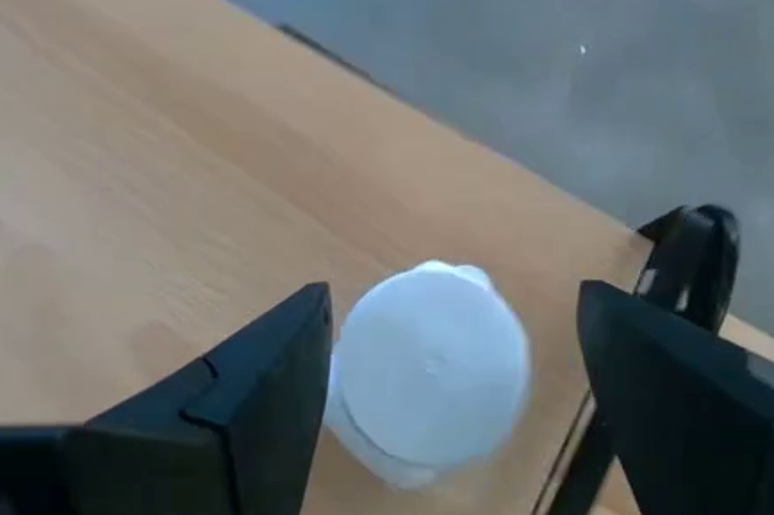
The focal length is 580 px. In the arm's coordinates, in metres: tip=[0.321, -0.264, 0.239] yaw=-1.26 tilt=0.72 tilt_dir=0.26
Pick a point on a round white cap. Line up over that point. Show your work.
Round white cap: pixel (427, 369)
Where the gripper would land: (457, 316)
Gap right in the image ≈ -0.007 m
Gap up in the image ≈ -0.011 m
Image right, in the arm's axes = (cos(yaw), sin(yaw)) = (cos(-1.26), sin(-1.26)) = (0.306, -0.952)
Image up, in the arm's axes = (-sin(yaw), cos(yaw)) = (0.952, 0.306)
Move = gap right × image right + gap up × image up = -0.007 × (0.306, -0.952) + (-0.011) × (0.952, 0.306) = (-0.013, 0.003) m
Target = tip + move = (0.321, -0.264) + (-0.013, 0.003) = (0.308, -0.261) m
Distance to move = √((-0.013)² + 0.003²) = 0.013 m
Lined up before moving (within 0.02 m)? 0.013 < 0.02, so yes
